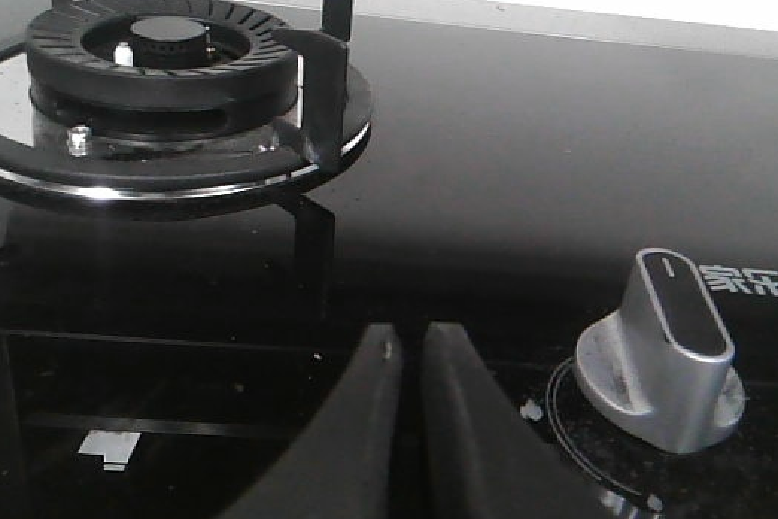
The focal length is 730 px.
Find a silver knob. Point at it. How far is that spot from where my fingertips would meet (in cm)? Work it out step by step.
Where the fingertips would meet: at (414, 377), depth ≈ 11.6 cm
Silver knob: at (652, 363), depth ≈ 17.5 cm
Ahead = object depth − fingertip depth = 17.5 − 11.6 = 5.9 cm
Right of the fingertips ≈ 5.6 cm
Down from the fingertips ≈ 1.3 cm
Distance = √(ahead² + right² + down²) = √(5.9² + 5.6² + 1.3²) = 8.2 cm
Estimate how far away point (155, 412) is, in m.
0.180
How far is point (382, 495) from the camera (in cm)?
6.9
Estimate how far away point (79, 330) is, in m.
0.202
